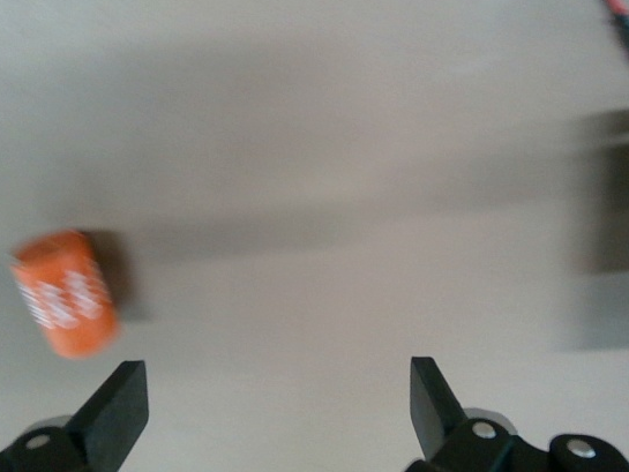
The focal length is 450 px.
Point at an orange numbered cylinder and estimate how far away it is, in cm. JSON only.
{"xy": [55, 269], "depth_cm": 28.9}
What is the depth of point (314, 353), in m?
0.356
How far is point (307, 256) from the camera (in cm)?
31.7
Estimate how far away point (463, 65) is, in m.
0.255
